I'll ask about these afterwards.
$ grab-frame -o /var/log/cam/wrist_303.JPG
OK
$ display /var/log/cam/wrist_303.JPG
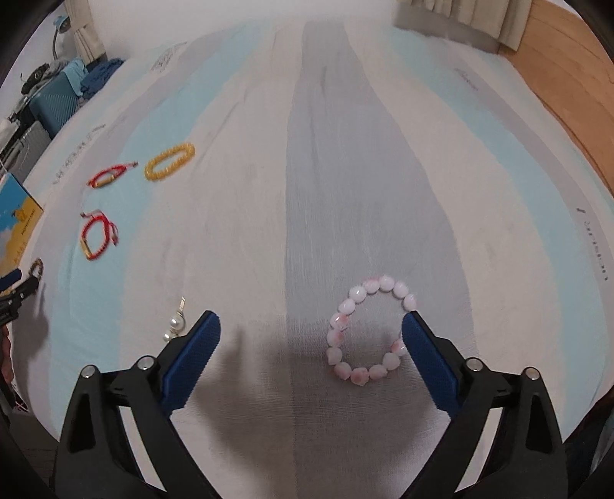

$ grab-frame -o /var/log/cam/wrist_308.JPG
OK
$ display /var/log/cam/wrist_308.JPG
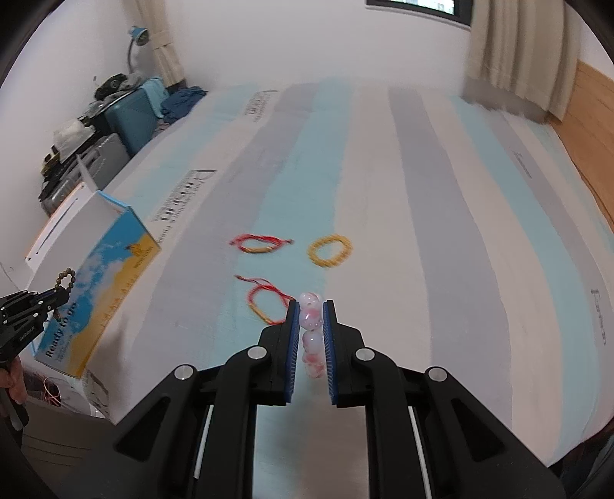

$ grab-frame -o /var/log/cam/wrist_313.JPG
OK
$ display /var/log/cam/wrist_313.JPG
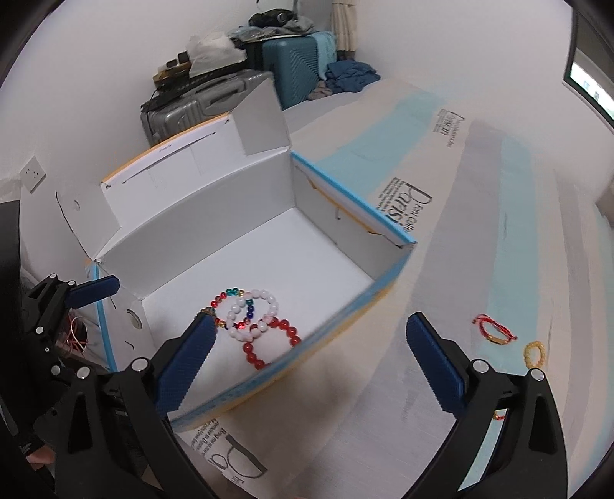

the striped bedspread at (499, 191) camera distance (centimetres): 50.6
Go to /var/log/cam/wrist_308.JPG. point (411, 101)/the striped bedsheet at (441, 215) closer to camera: striped bedsheet at (441, 215)
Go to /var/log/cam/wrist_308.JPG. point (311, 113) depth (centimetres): 74.0
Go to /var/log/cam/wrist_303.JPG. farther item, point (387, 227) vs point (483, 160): point (483, 160)
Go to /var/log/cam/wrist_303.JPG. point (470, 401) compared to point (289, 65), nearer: point (470, 401)
